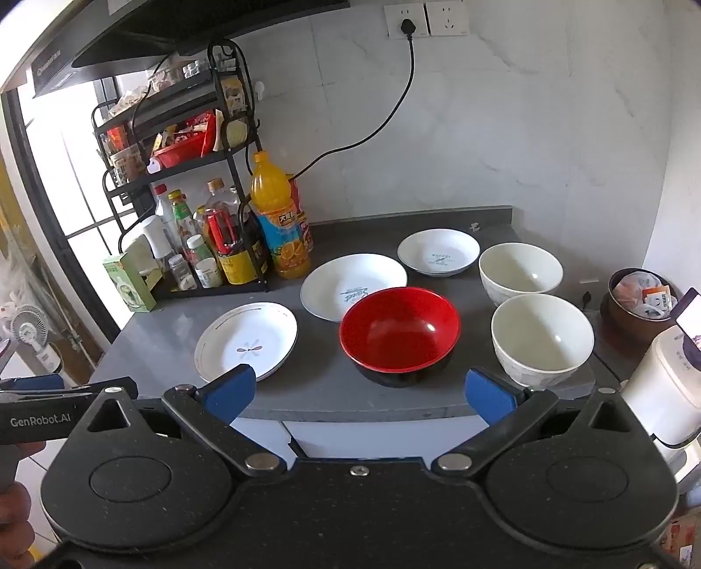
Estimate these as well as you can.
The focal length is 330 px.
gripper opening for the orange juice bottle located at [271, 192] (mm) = 78
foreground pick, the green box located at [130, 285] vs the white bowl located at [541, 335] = white bowl
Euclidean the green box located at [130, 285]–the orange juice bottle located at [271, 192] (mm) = 458
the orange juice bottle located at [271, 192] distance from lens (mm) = 617
